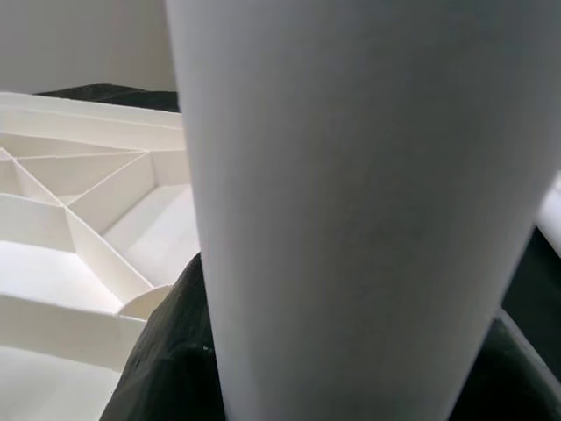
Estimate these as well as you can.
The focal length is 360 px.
**Which is further into the scene, the point at [67, 359] or the held leg near [367, 202]?**
the point at [67, 359]

**Looking at this photo, would you say the point at [504, 117] is nearer to the camera than the point at [176, 329]? Write 1 for yes and 0 for no.**
1

**How far off is the point at [331, 228] from whoever took this picture?**
around 4.6 centimetres

**Give me the depth of the point at [418, 39].**
around 3.7 centimetres

**What depth would a depth sensor at the camera report for the point at [437, 210]?**
around 4.5 centimetres

**How far away does the point at [416, 113] sit from the point where this was shot?**
around 4.0 centimetres

